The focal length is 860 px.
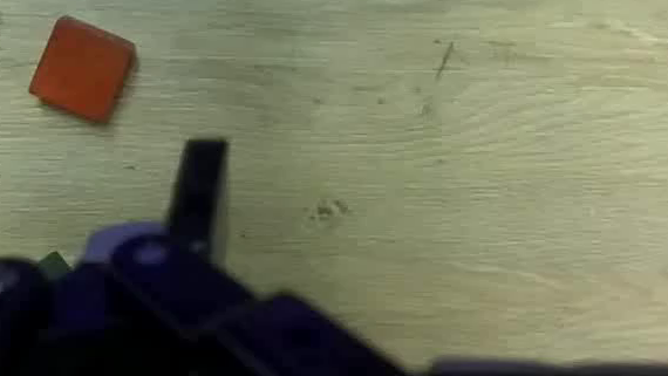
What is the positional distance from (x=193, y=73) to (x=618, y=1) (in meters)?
0.244

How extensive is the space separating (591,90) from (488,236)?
102 millimetres

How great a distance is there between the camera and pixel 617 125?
0.510 metres

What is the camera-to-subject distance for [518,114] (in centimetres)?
49.6

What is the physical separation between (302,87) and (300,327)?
37.8 centimetres

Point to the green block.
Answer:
(54, 265)

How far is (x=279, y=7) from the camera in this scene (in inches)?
17.84

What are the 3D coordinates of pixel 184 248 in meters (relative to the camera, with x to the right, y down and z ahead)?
(-0.021, 0.008, 0.118)

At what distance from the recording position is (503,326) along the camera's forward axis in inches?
20.64

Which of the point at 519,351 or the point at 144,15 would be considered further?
the point at 519,351

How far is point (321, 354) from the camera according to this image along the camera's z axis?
3.60 inches

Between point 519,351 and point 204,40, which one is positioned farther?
point 519,351

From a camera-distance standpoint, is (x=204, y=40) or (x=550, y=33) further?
(x=550, y=33)

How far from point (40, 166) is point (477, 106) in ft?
0.795

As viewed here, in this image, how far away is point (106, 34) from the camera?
0.432m

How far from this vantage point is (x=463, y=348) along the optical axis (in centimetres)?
52.2

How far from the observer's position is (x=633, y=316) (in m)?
0.541

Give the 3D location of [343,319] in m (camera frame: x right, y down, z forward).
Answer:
(0.005, 0.074, 0.503)
